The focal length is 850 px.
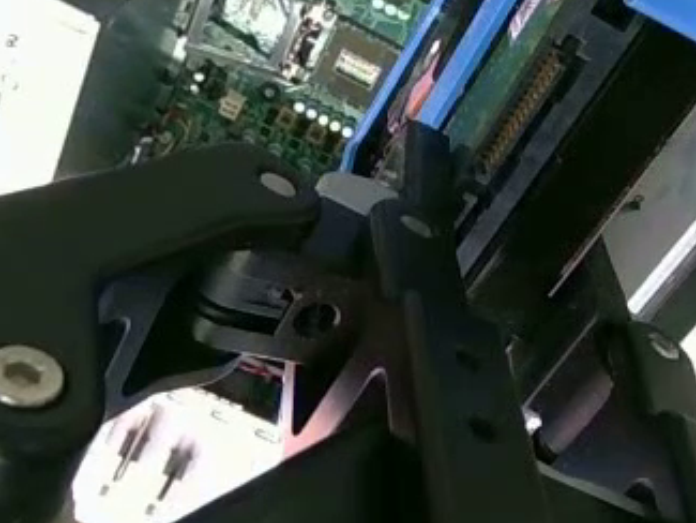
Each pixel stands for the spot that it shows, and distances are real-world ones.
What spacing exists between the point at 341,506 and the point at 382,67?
40.3 cm

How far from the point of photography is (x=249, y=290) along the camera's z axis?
0.111m

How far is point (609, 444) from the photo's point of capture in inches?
4.32

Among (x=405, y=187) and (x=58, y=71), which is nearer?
(x=405, y=187)

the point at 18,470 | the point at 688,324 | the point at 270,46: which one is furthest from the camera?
the point at 270,46

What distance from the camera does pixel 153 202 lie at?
0.098 m

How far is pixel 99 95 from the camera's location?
369 mm

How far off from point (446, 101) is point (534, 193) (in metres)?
0.034

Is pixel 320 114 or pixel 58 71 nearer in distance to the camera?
pixel 58 71

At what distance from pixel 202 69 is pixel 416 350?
0.412 m

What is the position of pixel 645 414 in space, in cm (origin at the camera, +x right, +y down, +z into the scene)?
(3.7, 1.9, 10.3)

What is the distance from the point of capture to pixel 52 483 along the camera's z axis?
0.231ft

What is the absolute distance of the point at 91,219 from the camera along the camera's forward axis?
0.091 metres

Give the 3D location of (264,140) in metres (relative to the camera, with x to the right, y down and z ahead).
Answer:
(-0.047, -0.069, 0.492)

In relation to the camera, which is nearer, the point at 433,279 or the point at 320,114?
the point at 433,279

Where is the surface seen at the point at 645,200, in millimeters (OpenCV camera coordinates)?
(151, -31, 419)

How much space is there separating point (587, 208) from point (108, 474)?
63.5 centimetres

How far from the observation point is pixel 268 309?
0.115m

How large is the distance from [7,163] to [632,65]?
11.89 inches

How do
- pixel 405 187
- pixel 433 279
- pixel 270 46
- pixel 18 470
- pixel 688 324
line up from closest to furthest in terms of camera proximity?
pixel 18 470
pixel 433 279
pixel 405 187
pixel 688 324
pixel 270 46

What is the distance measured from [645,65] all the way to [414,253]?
1.79 inches

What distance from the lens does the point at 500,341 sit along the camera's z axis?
9.6 cm

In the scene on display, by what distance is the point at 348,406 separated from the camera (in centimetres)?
10.1
